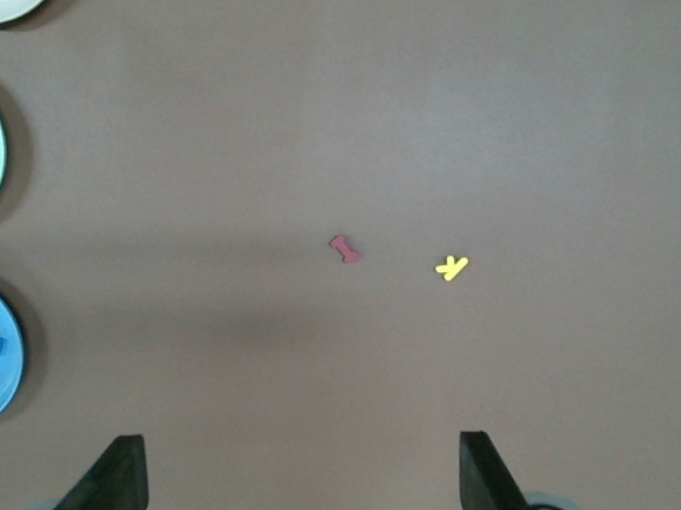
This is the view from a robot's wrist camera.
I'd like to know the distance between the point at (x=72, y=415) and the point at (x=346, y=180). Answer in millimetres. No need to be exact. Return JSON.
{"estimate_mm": 444}
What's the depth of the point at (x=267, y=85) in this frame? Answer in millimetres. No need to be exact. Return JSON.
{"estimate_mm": 590}
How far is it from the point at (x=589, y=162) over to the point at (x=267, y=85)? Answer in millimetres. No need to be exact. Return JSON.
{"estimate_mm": 370}
